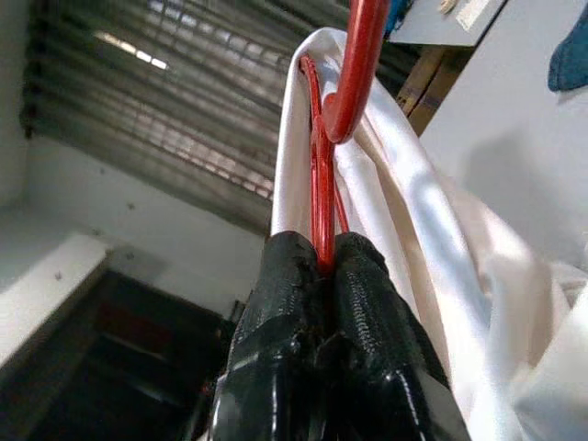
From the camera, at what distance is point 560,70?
0.313 meters

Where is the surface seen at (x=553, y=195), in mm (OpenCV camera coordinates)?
(203, -18, 290)

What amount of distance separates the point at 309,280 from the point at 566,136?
0.329 m

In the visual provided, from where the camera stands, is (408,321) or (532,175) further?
(532,175)

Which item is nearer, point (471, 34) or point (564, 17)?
point (564, 17)

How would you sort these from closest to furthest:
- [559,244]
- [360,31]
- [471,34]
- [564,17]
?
[360,31], [559,244], [564,17], [471,34]

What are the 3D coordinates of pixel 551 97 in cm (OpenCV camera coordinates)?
(23.6, -11.1, 34.0)

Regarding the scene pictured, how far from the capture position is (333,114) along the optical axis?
74 mm

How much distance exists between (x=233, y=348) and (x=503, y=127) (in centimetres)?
42.2

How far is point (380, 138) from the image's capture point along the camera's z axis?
176mm

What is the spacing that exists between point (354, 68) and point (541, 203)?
0.988 ft

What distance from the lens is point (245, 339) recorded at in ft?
0.206

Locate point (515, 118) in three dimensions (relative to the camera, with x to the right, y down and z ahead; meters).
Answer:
(0.228, -0.103, 0.380)

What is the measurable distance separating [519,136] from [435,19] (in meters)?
0.580

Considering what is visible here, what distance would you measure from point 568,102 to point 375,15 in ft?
1.141

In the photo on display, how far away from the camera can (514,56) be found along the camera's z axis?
1.425 feet

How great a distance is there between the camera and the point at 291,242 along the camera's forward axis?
0.083m

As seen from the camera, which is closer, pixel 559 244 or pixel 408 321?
pixel 408 321

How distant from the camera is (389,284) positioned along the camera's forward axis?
0.072m

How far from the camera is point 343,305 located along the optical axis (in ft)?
0.224

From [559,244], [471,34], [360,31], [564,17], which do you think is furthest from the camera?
[471,34]

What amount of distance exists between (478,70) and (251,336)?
571 mm

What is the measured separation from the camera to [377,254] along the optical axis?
0.272 ft
